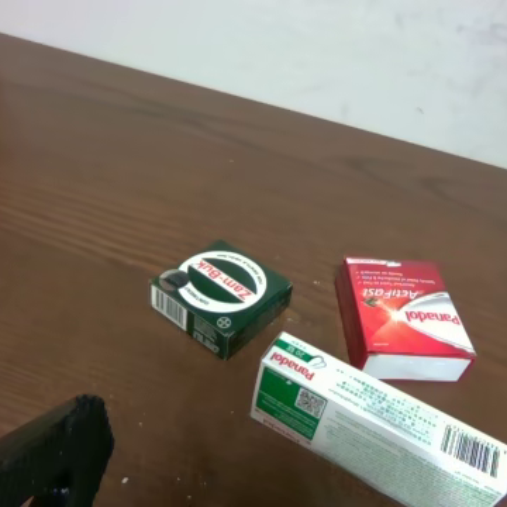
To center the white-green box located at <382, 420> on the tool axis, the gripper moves 30 millimetres to the right and 85 millimetres down.
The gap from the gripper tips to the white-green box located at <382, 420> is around 121 millimetres.
